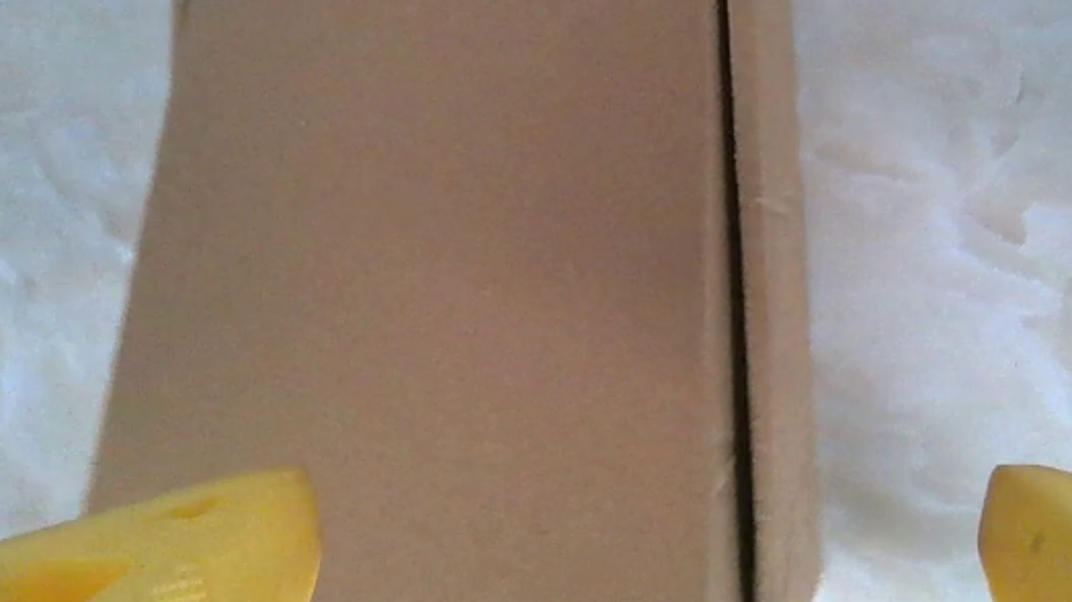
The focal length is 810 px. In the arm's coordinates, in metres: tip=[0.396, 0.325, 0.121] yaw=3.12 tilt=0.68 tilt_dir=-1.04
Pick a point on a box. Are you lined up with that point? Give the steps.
Box: at (470, 267)
Going straight down, the gripper lands at: (766, 433)
Gap right in the picture ≈ -0.055 m
Gap up in the picture ≈ 0.030 m
Picture right, in the arm's axes = (cos(yaw), sin(yaw)) = (cos(3.12), sin(3.12)) = (-1.000, 0.022)
Picture up, in the arm's axes = (-sin(yaw), cos(yaw)) = (-0.022, -1.000)
Move = gap right × picture right + gap up × picture up = -0.055 × (-1.000, 0.022) + 0.030 × (-0.022, -1.000) = (0.054, -0.031) m
New position = tip + move = (0.396, 0.325) + (0.054, -0.031) = (0.450, 0.294) m
Length of the move = √(0.054² + (-0.031)²) = 0.062 m
Lined up (within 0.02 m)? 0.062 ≥ 0.02, so no
